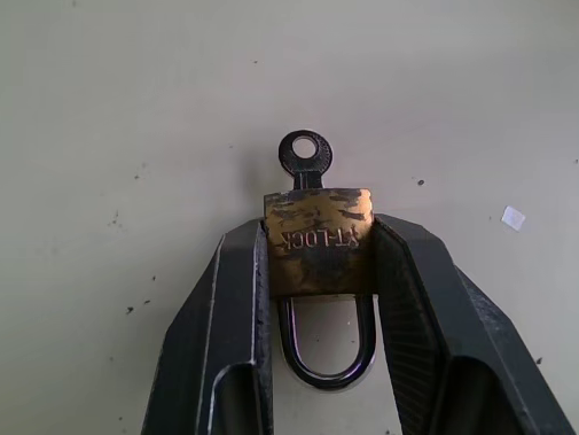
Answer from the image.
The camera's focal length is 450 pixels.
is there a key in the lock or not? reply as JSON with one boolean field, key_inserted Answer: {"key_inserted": true}
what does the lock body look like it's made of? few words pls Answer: worn brass or brass-coloured metal
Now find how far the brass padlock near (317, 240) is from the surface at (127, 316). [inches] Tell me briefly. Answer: The surface at (127, 316) and the brass padlock near (317, 240) sit about 1.9 in from each other.
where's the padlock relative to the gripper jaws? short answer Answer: between the two jaws
